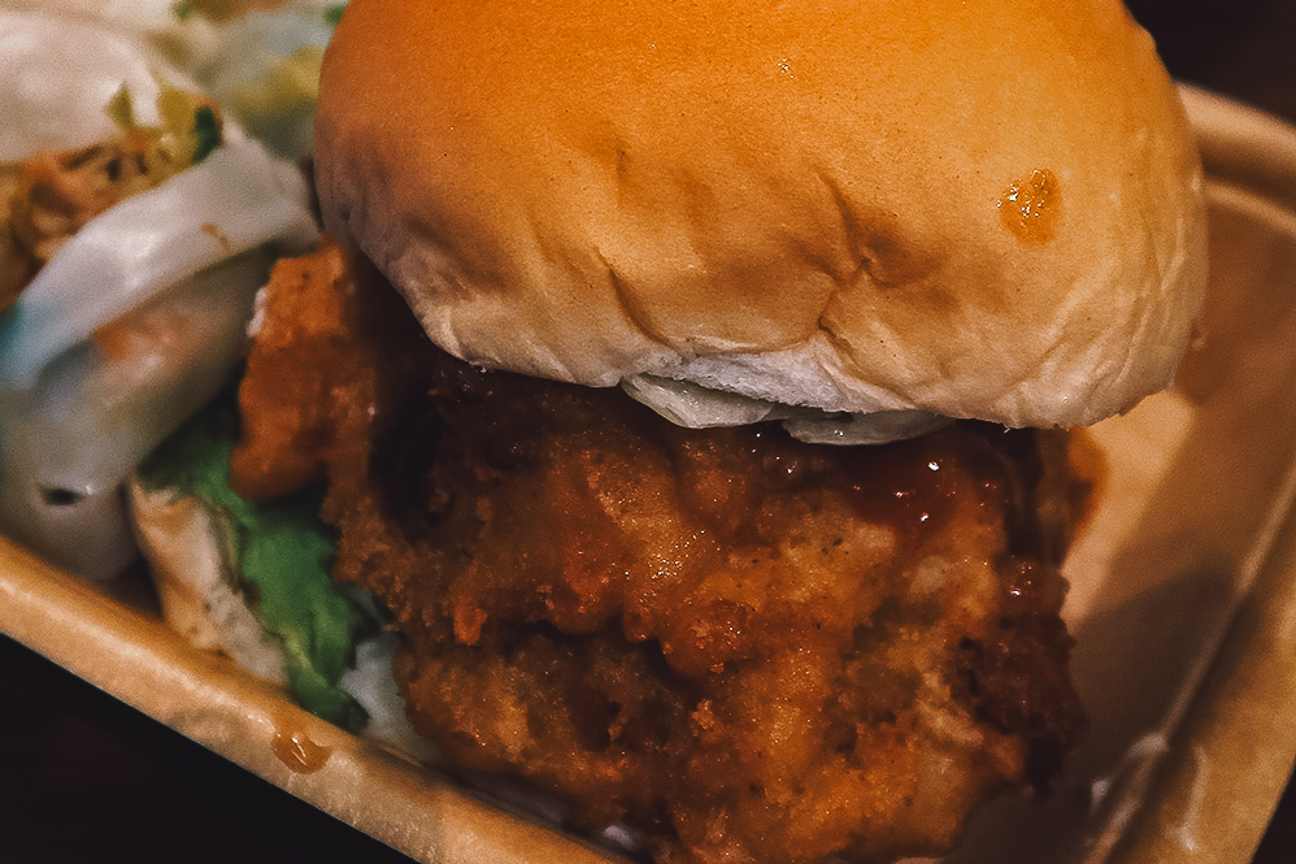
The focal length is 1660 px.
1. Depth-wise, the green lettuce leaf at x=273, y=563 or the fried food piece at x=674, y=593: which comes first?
It looks like the fried food piece is nearer.
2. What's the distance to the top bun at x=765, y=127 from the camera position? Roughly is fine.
The camera is 168 mm from the top bun at x=765, y=127.
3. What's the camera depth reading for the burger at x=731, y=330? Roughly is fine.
Its depth is about 173 mm.
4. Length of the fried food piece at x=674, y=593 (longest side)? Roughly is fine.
101 mm, roughly.
